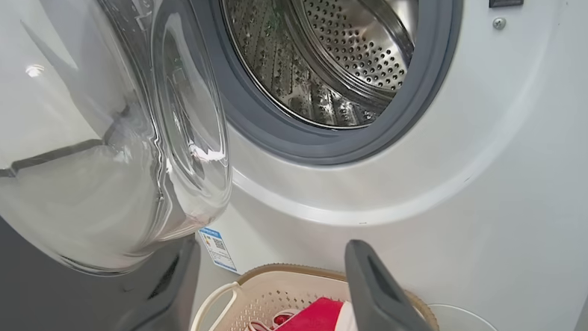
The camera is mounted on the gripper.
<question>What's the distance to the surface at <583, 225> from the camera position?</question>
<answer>32.6 centimetres</answer>
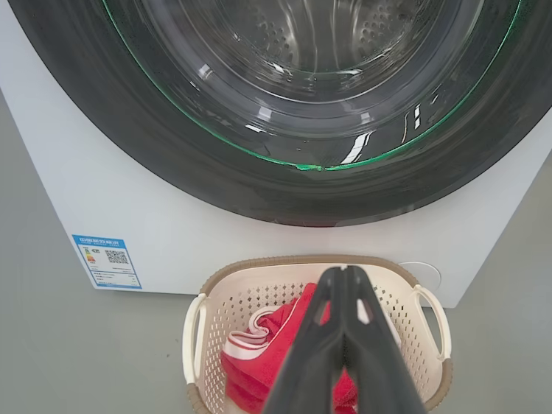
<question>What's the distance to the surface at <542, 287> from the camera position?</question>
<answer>64.5 centimetres</answer>
